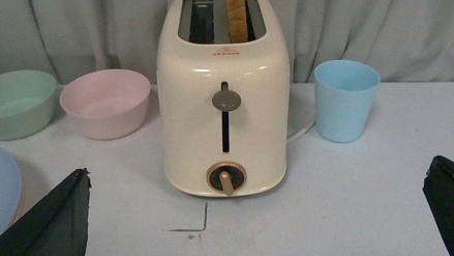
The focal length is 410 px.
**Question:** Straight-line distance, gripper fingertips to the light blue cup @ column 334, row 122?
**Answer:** ~42.1 cm

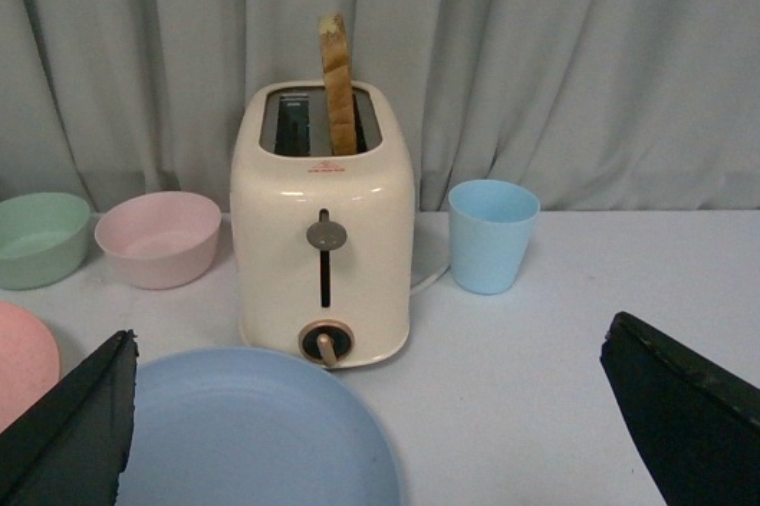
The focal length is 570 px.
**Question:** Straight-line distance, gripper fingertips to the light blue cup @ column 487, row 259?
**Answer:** ~41.4 cm

